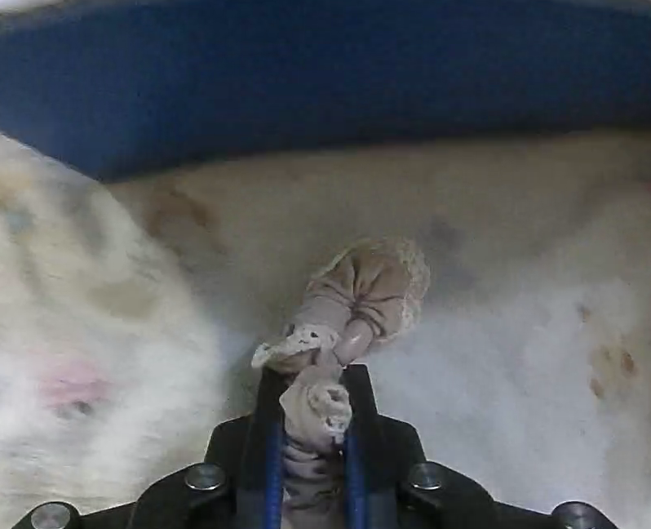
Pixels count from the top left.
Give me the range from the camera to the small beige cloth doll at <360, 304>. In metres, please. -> 0.129 m.
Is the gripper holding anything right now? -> Yes, it has a small doll-like figure in beige, lace-trimmed clothing between its jaws.
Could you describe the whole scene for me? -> A black gripper with blue inner pads reaches in from the bottom, with a small doll-like figure in lace-trimmed beige clothing between its jaws. Below is a pale surface with brownish marks and a pinkish patch on the left. A wide dark blue shape stretches across the top.
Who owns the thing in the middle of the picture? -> Can't tell from the photo.
